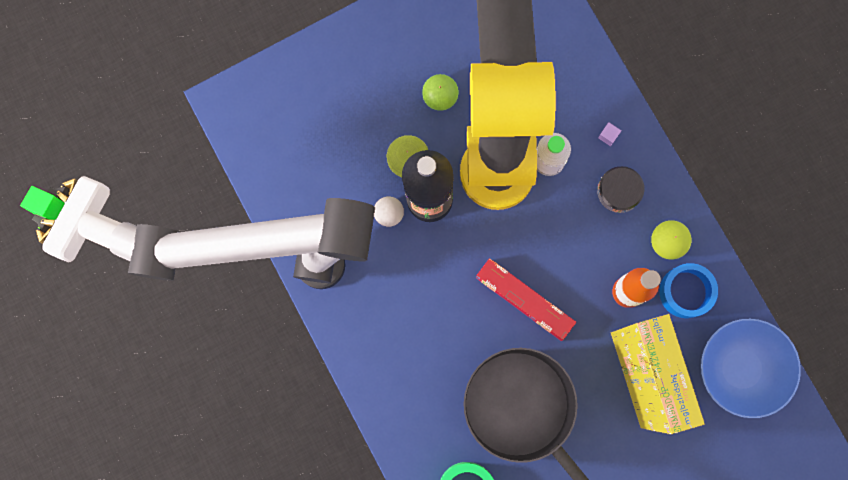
Measured from the camera, is the block located at (x=43, y=204) farther than the pot located at (x=522, y=407)? True or false? False
Find the depth of the box located at (x=657, y=376). 5.6 ft
Can you tell me which is farther away, the spot at (x=804, y=359) or the spot at (x=274, y=217)? The spot at (x=804, y=359)
